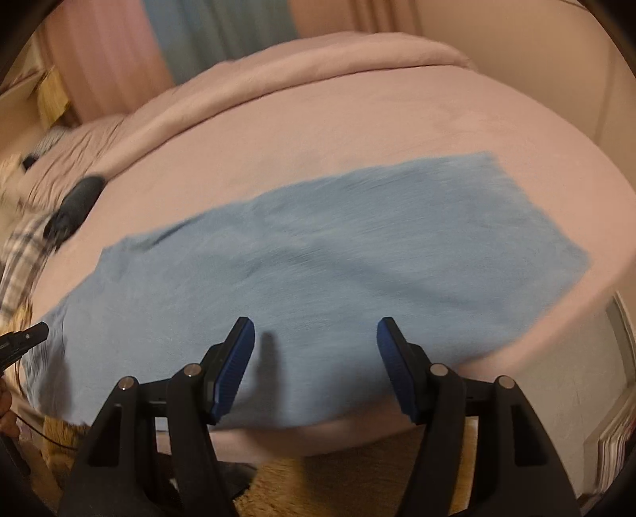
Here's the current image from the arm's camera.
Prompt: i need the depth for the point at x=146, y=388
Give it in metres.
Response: 0.064 m.

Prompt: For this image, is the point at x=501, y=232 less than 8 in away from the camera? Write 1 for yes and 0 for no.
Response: 1

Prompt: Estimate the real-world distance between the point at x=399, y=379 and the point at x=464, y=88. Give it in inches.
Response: 20.8 in.

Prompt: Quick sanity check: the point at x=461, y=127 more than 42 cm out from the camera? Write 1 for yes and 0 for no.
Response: 0

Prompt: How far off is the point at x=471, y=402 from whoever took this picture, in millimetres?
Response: 61 mm.

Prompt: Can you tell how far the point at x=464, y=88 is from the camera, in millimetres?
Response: 327 mm.

